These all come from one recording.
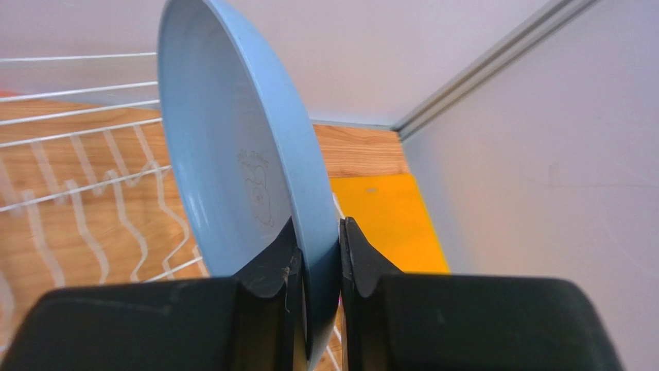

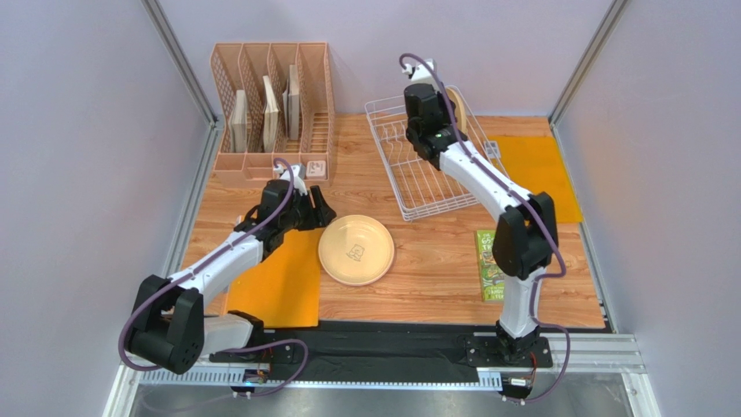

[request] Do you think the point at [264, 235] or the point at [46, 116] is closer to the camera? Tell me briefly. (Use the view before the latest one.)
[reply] That's the point at [264, 235].
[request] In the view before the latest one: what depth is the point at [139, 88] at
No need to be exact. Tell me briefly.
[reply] Depth: 0.40 m.
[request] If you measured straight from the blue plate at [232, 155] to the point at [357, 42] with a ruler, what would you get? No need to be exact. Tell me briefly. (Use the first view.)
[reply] Close to 0.28 m.
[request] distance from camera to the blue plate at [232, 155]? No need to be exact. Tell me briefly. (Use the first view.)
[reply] Maybe 0.21 m.
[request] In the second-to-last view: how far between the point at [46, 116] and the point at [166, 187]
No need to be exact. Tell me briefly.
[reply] Somewhere around 0.14 m.
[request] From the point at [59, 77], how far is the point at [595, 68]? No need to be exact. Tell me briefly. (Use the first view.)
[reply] They're about 0.64 m apart.
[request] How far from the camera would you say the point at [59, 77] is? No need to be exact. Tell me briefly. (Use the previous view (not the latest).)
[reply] 0.35 m or so.
